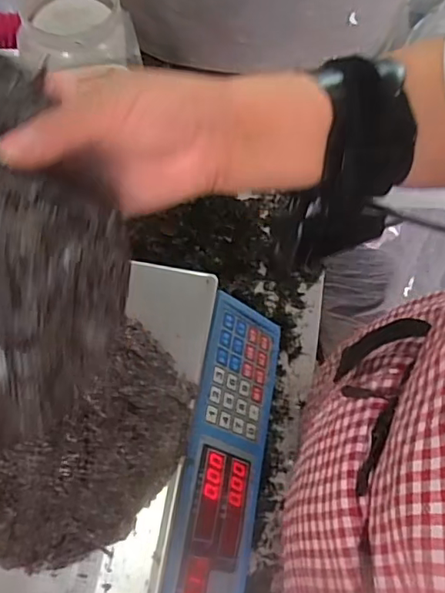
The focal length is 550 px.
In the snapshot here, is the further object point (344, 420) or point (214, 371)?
point (214, 371)

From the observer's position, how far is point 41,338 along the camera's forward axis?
222 mm

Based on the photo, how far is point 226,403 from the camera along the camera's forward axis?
49.0cm

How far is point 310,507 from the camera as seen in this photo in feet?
1.147

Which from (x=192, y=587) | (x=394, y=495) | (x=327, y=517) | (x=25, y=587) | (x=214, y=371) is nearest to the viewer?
(x=394, y=495)

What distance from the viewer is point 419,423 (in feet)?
0.793

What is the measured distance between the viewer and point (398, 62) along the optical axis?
31.4 centimetres

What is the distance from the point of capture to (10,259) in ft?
0.741

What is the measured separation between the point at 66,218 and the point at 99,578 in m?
0.264

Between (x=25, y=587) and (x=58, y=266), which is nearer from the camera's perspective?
(x=58, y=266)

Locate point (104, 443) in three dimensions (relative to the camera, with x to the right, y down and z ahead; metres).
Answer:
(-0.090, 0.111, 0.408)

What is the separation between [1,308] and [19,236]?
0.116 feet

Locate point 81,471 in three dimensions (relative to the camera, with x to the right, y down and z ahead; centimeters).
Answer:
(-10.4, 12.9, 39.7)

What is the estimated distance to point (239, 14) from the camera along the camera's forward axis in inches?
26.73

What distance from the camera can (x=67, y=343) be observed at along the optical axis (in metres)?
0.230

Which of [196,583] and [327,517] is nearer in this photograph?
[327,517]

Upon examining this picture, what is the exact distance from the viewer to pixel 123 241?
275mm

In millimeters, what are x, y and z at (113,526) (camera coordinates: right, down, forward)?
(-78, 163, 383)

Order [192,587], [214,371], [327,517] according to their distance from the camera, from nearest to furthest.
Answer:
1. [327,517]
2. [192,587]
3. [214,371]

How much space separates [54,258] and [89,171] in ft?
0.188

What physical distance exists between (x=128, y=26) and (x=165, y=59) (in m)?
0.206

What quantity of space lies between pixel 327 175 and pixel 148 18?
0.561 metres

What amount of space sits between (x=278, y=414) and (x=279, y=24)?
0.494m
